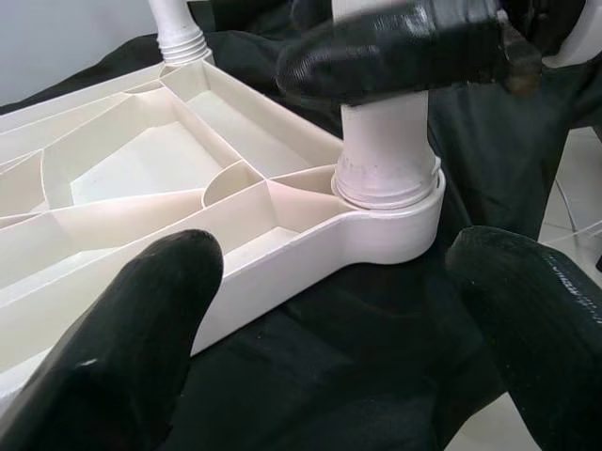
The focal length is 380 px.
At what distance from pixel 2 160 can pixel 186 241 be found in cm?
21.5

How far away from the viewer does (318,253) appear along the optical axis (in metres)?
0.131

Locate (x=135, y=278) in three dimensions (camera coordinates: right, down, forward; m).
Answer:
(-0.031, 0.009, 0.069)

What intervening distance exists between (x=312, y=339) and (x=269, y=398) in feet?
0.075

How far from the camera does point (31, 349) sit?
5.02 inches

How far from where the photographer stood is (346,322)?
5.14 inches

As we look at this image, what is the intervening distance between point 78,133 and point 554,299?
0.235 metres

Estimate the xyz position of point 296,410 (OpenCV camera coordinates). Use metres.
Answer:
(-0.003, 0.054, 0.113)

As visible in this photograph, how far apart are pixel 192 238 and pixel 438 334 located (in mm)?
84

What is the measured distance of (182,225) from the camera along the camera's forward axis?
5.37 inches

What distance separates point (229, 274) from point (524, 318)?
0.254 feet

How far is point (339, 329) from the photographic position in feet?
0.424

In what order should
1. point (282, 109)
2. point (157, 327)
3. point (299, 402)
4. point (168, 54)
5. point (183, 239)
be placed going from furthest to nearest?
point (168, 54) → point (282, 109) → point (299, 402) → point (183, 239) → point (157, 327)

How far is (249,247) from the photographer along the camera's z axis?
156 mm

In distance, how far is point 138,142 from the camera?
242 millimetres

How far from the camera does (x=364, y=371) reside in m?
0.119

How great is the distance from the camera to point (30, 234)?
152 millimetres

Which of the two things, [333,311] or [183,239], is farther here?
[333,311]

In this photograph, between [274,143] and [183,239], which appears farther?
[274,143]

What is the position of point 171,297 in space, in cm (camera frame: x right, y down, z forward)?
(-2.4, 1.3, 7.0)

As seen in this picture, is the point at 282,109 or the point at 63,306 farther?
the point at 282,109

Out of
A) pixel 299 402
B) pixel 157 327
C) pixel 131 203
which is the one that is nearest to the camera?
pixel 157 327

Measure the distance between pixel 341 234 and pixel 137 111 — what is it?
181mm
